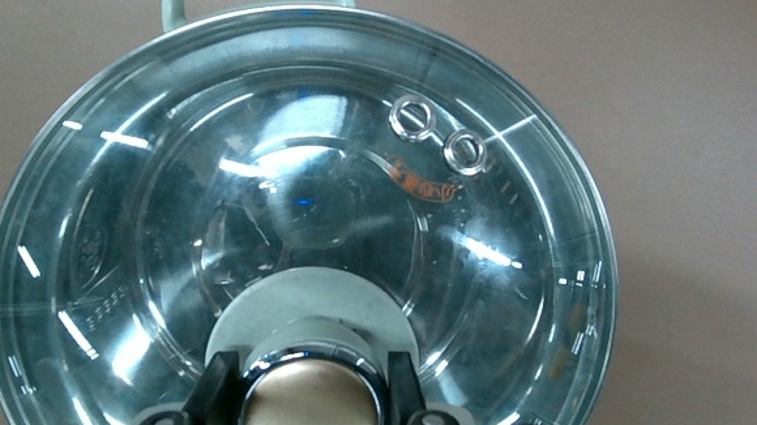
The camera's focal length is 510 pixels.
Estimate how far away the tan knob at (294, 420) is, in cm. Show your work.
Real size ≈ 3.9 cm
Edges: (239, 420), (381, 420)
Size in pixels = 381 − 239 = 142 px
Depth = focal length × real size ÷ size in pixels = 510 × 3.9 ÷ 142 = 14.0 cm
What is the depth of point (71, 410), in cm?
20.1
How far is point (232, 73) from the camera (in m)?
0.179
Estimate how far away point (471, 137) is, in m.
0.189
